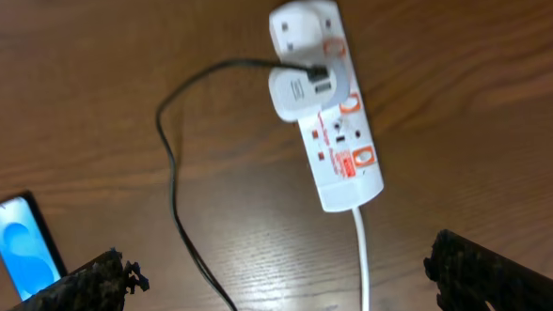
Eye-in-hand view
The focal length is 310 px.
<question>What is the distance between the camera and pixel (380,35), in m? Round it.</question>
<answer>0.31 metres</answer>
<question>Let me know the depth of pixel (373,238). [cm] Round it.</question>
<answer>33 centimetres</answer>
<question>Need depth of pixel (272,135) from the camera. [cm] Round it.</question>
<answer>33 centimetres</answer>
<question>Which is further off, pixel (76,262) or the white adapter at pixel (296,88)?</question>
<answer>pixel (76,262)</answer>
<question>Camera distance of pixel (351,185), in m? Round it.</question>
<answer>0.30 metres</answer>
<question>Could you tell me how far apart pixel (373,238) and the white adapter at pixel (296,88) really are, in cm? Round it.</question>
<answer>19 centimetres</answer>
